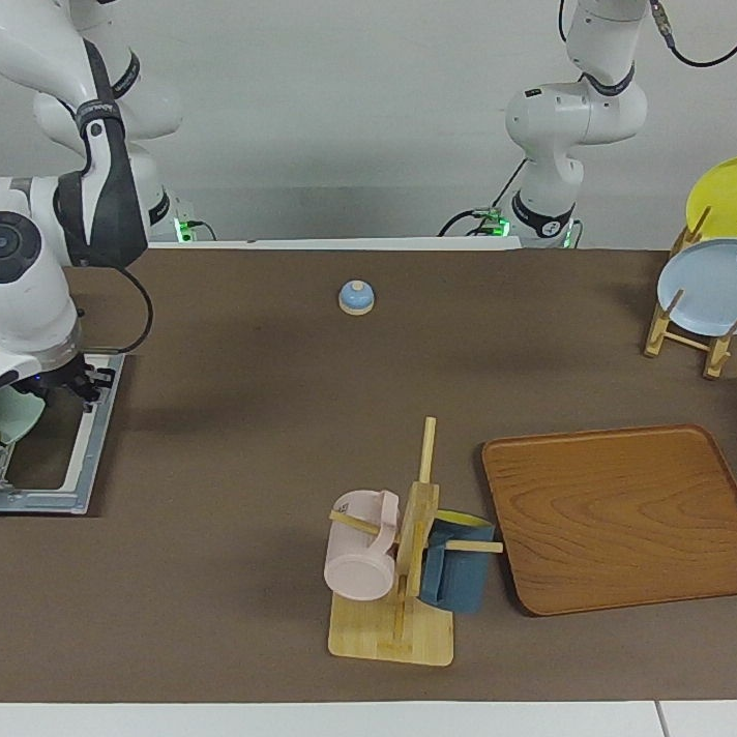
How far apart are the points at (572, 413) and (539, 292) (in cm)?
26.2
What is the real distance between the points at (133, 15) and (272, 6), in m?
0.323
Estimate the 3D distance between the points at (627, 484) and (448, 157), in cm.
118.1
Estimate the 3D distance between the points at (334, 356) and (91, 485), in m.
0.436
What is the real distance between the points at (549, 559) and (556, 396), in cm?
28.3
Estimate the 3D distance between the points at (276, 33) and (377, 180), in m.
0.503
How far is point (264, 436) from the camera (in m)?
1.002
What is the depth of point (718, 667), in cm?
81.3
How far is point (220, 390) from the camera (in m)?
1.048
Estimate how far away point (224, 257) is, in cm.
122.4
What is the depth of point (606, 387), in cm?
105.9
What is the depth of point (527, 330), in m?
1.135
